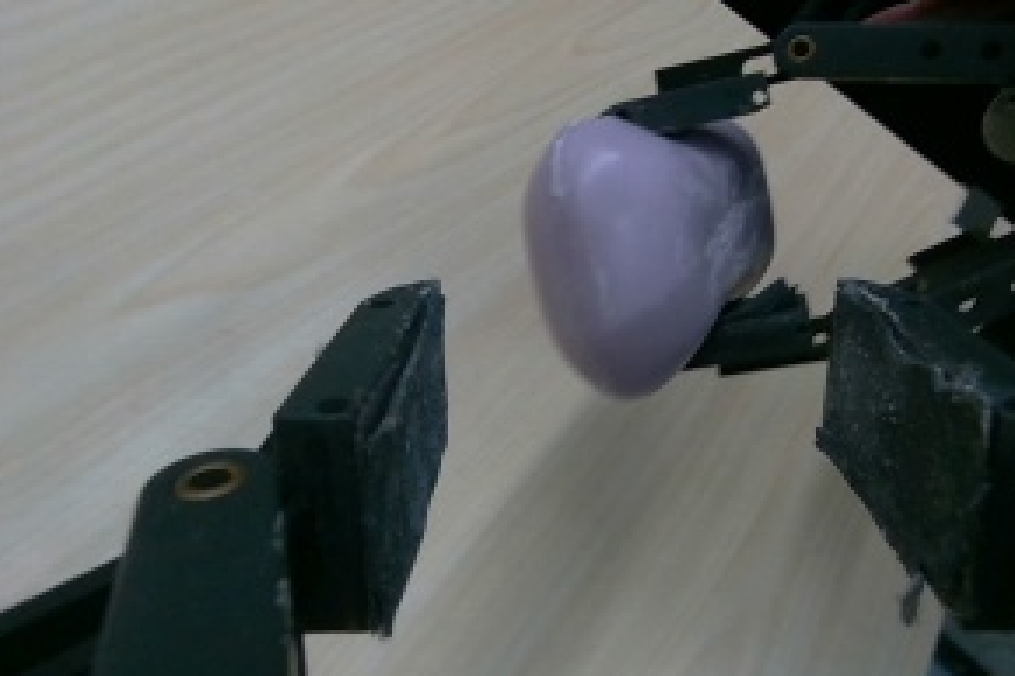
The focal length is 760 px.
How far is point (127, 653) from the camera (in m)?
0.048
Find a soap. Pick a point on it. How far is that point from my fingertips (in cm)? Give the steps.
Where the fingertips would meet: at (642, 331), depth ≈ 11.4 cm
Soap: at (642, 243), depth ≈ 13.4 cm
Forward = object depth - fingertip depth = 13.4 - 11.4 = 2.0 cm
Right of the fingertips ≈ 0.2 cm
Down from the fingertips ≈ -1.4 cm
Total distance = √(forward² + right² + down²) = √(2.0² + 0.2² + (-1.4)²) = 2.4 cm
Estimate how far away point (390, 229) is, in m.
0.272
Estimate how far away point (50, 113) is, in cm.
24.8
